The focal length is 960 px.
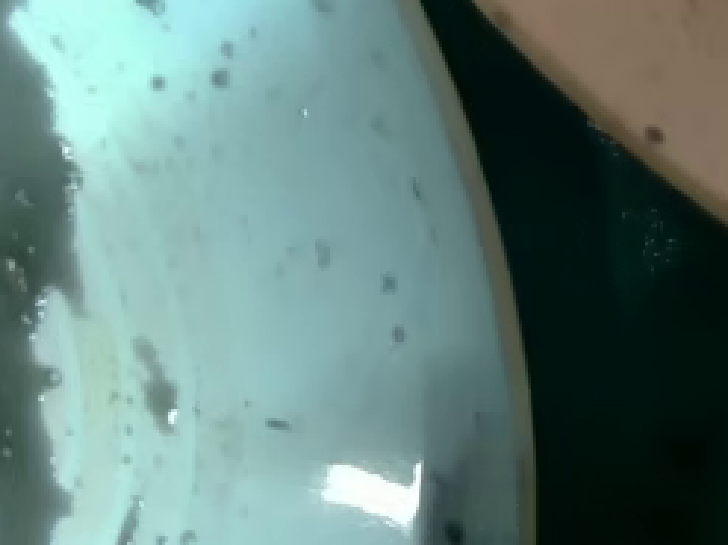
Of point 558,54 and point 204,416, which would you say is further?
point 204,416

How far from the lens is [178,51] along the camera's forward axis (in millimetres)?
92

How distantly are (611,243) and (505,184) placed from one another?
0.036 feet

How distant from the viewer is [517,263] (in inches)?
3.42

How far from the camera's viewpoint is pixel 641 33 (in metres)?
0.08

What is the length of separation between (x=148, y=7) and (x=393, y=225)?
0.101 feet

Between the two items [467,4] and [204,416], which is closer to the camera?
[467,4]

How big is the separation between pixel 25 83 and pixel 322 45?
0.118 feet

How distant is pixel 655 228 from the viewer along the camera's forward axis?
83 millimetres

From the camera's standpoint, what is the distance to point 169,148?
9.5cm

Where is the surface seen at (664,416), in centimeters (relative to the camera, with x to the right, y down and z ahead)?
(2.9, 1.4, 9.0)

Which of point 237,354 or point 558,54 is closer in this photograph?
point 558,54

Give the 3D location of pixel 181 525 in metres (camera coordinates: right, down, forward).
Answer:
(-0.020, 0.028, 0.108)

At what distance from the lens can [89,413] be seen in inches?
4.36

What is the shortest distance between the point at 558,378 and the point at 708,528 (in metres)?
0.02

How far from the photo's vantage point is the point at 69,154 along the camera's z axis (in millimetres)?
103

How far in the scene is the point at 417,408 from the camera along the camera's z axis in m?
0.09

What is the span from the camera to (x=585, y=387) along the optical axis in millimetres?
90

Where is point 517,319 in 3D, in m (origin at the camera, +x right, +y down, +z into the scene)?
(0.014, 0.004, 0.088)

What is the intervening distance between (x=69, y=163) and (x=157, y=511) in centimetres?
3.9
